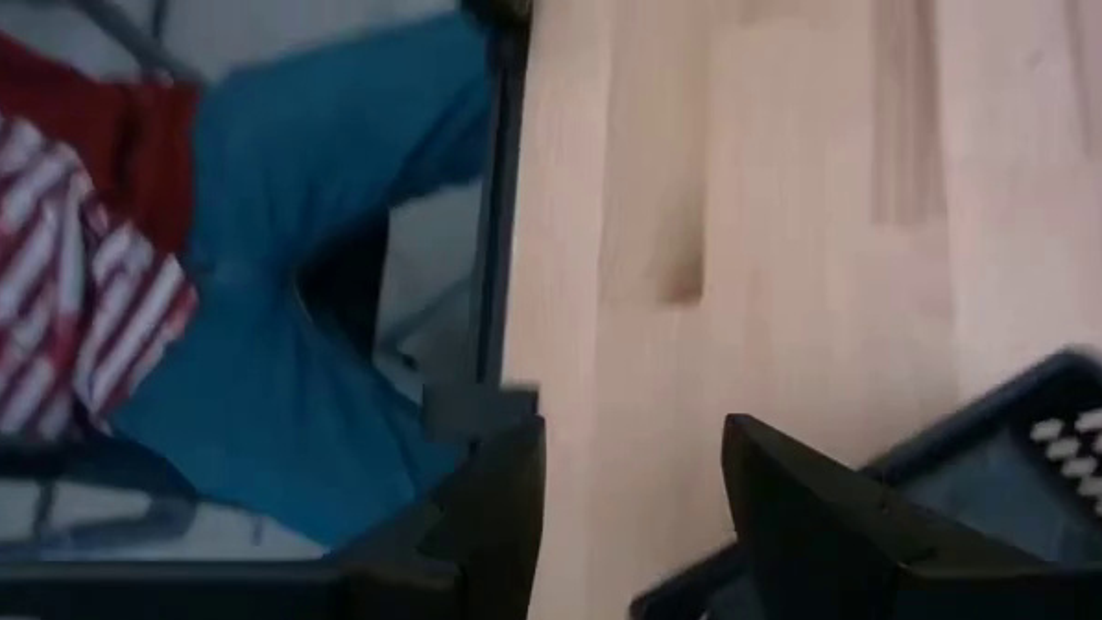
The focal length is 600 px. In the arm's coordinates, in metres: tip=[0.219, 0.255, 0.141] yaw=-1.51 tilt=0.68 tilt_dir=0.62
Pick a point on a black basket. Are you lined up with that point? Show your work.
Black basket: pixel (1082, 430)
Where the gripper would land if it went straight down: (746, 451)
Offset right in the picture ~ 0.102 m
Offset up in the picture ~ 0.005 m
Picture right, in the arm's axes = (cos(yaw), sin(yaw)) = (cos(-1.51), sin(-1.51)) = (0.061, -0.998)
Picture up, in the arm's axes = (-sin(yaw), cos(yaw)) = (0.998, 0.061)
Move = offset right * picture right + offset up * picture up = 0.102 * (0.061, -0.998) + 0.005 * (0.998, 0.061) = (0.011, -0.101) m
Target = tip + move = (0.219, 0.255) + (0.011, -0.101) = (0.230, 0.154) m
Distance to move = sqrt(0.011**2 + (-0.101)**2) = 0.102 m
Lined up (within 0.02 m)? 0.102 >= 0.02, so no
